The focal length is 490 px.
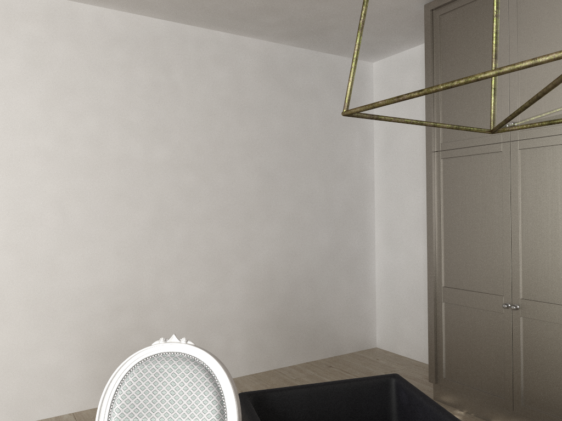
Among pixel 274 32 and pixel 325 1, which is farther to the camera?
pixel 274 32

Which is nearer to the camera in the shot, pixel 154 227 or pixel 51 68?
pixel 51 68

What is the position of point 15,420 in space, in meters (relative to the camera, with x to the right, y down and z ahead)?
(-1.44, 1.14, 2.64)

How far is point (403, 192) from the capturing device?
12.4 feet

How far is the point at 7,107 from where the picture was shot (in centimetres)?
263

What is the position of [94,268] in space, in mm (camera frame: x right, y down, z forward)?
(-1099, 344, 2863)

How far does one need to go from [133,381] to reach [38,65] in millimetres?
2186

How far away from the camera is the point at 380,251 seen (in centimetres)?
401

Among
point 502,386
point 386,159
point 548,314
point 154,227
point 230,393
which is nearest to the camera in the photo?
point 230,393

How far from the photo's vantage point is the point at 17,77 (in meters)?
2.66

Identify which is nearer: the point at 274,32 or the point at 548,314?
the point at 548,314

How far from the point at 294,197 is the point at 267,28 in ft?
3.92

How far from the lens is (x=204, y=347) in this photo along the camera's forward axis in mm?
3234

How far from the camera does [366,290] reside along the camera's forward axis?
13.1 ft

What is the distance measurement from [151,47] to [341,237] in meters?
1.96

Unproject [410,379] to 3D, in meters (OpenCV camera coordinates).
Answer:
(0.88, 1.14, 3.29)

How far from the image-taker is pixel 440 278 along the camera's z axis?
285cm

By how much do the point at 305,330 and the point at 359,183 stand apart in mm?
1250

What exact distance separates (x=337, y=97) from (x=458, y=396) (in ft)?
7.55

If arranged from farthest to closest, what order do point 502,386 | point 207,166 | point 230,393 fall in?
point 207,166
point 502,386
point 230,393

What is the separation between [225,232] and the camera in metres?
3.32

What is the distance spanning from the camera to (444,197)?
283 centimetres

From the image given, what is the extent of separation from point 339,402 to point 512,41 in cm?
122
